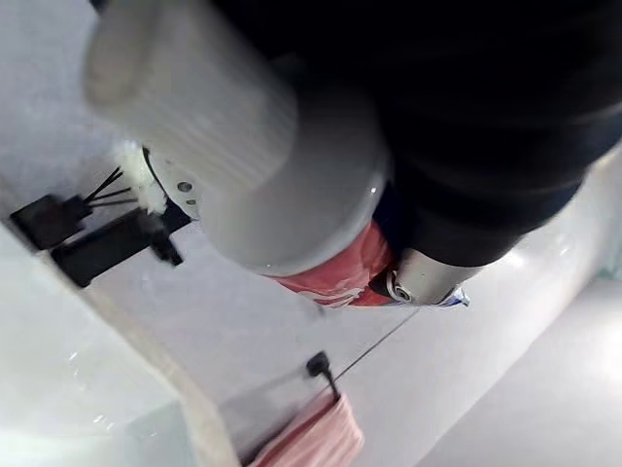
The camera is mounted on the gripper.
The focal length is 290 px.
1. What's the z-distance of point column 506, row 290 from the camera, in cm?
About 96.9 cm
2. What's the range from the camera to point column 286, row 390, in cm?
About 61.5 cm
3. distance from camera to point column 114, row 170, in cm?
About 34.3 cm
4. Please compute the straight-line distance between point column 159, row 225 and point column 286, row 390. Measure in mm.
About 445 mm
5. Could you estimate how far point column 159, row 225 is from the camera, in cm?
About 34.7 cm
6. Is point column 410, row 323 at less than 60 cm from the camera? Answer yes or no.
No
